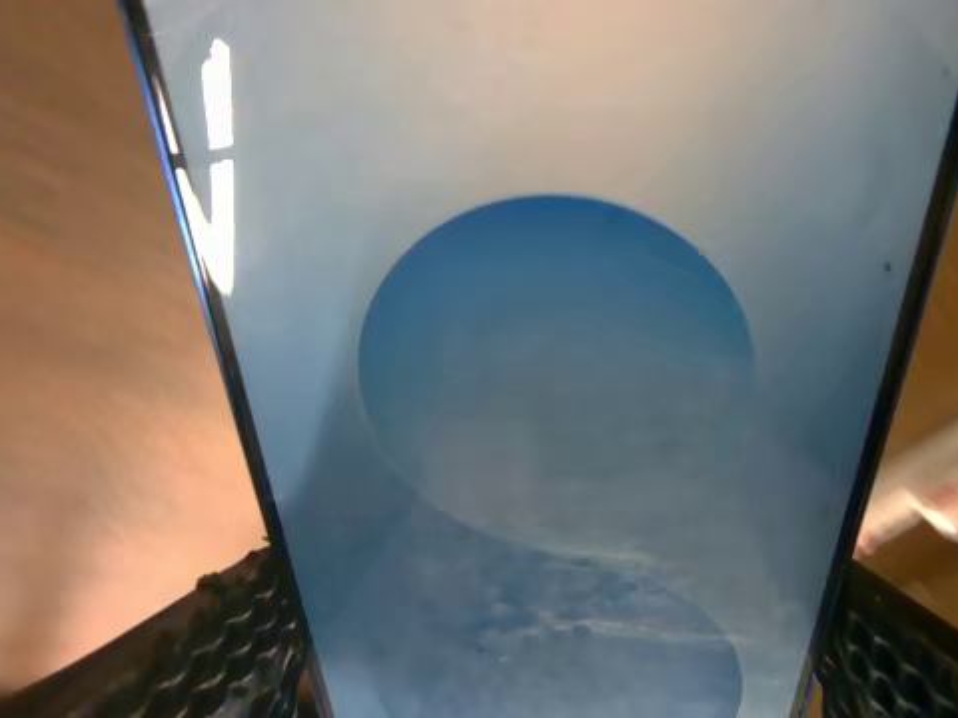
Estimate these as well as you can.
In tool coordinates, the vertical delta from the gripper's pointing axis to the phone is 6 cm up.
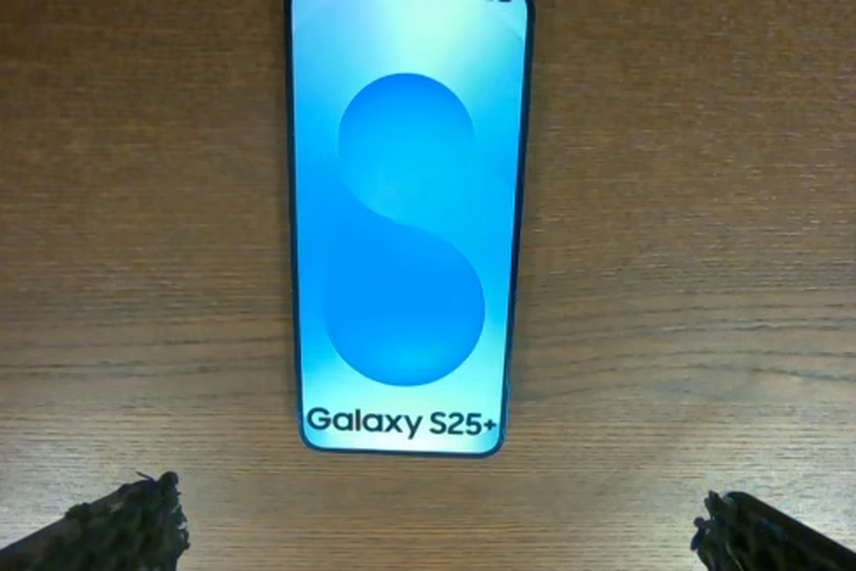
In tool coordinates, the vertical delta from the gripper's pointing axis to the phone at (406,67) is 6 cm up.
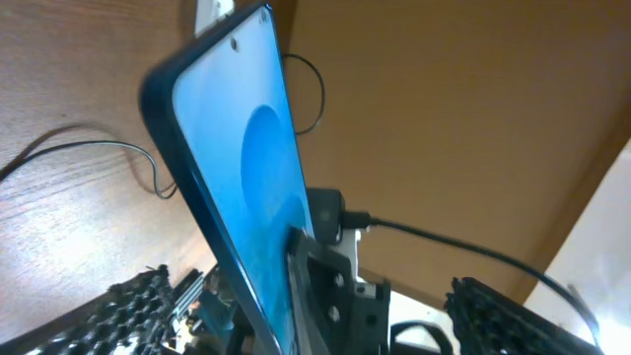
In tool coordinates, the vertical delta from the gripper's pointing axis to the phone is 6 cm up.
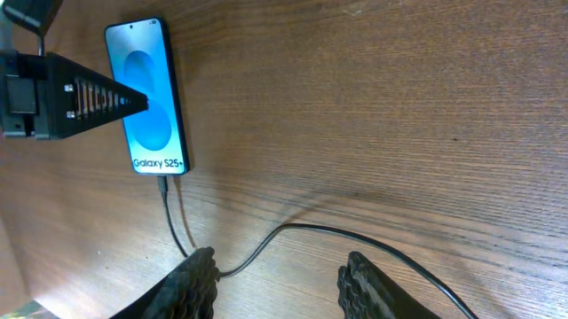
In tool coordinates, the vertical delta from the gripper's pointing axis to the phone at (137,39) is 6 cm up.
